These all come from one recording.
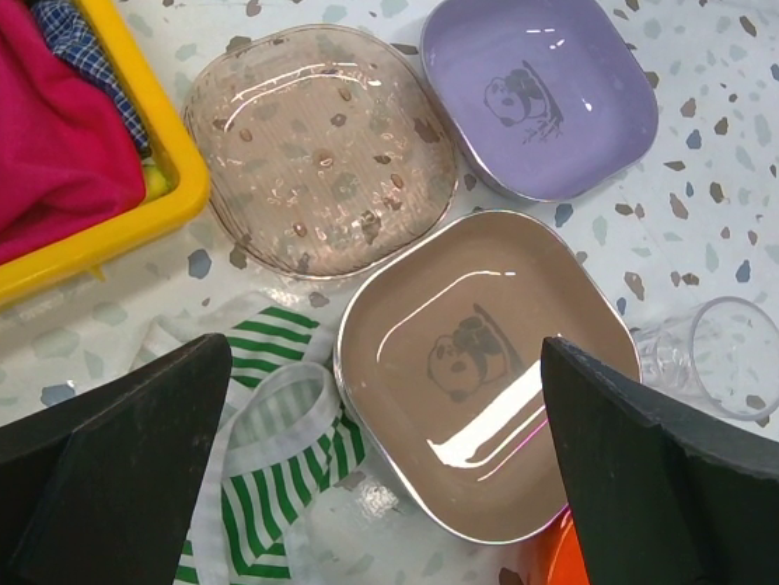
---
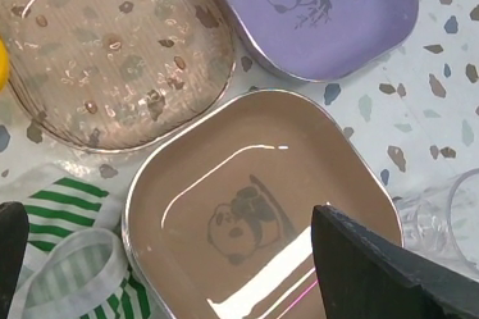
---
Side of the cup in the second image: right.
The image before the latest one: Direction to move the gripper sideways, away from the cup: left.
